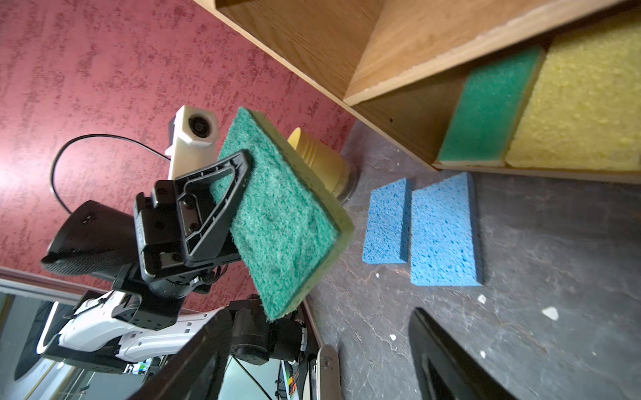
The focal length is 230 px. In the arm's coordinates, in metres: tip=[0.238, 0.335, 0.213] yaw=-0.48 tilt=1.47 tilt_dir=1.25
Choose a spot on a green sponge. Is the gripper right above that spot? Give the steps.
Green sponge: at (292, 227)
Where the gripper would land: (544, 395)
Error right in the picture ≈ 0.003 m
Error up in the picture ≈ 0.042 m
Picture right, in the arm's axes = (cos(yaw), sin(yaw)) = (cos(-0.48), sin(-0.48)) = (0.887, -0.462)
Picture up, in the arm's axes = (-sin(yaw), cos(yaw)) = (0.462, 0.887)
Move = error right × picture right + error up × picture up = 0.003 × (0.887, -0.462) + 0.042 × (0.462, 0.887) = (0.022, 0.036) m
New position = tip + move = (0.238, 0.335) + (0.022, 0.036) = (0.260, 0.371) m
Distance to move = √(0.022² + 0.036²) = 0.042 m
Lined up (within 0.02 m)? 0.042 ≥ 0.02, so no
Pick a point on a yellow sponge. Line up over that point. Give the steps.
Yellow sponge: at (579, 125)
Where the gripper would land: (544, 395)
Error right in the picture ≈ 0.140 m
Error up in the picture ≈ 0.123 m
Picture right, in the arm's axes = (cos(yaw), sin(yaw)) = (cos(-0.48), sin(-0.48)) = (0.887, -0.462)
Picture up, in the arm's axes = (-sin(yaw), cos(yaw)) = (0.462, 0.887)
Move = error right × picture right + error up × picture up = 0.140 × (0.887, -0.462) + 0.123 × (0.462, 0.887) = (0.181, 0.044) m
New position = tip + move = (0.238, 0.335) + (0.181, 0.044) = (0.419, 0.379) m
Distance to move = √(0.181² + 0.044²) = 0.186 m
Lined up before moving (within 0.02 m)? 0.186 ≥ 0.02, so no
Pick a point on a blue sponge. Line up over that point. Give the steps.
Blue sponge: at (446, 260)
Where the gripper would land: (544, 395)
Error right in the picture ≈ -0.010 m
Error up in the picture ≈ 0.111 m
Picture right, in the arm's axes = (cos(yaw), sin(yaw)) = (cos(-0.48), sin(-0.48)) = (0.887, -0.462)
Picture up, in the arm's axes = (-sin(yaw), cos(yaw)) = (0.462, 0.887)
Move = error right × picture right + error up × picture up = -0.010 × (0.887, -0.462) + 0.111 × (0.462, 0.887) = (0.042, 0.103) m
New position = tip + move = (0.238, 0.335) + (0.042, 0.103) = (0.280, 0.438) m
Distance to move = √(0.042² + 0.103²) = 0.111 m
Lined up before moving (within 0.02 m)? 0.111 ≥ 0.02, so no
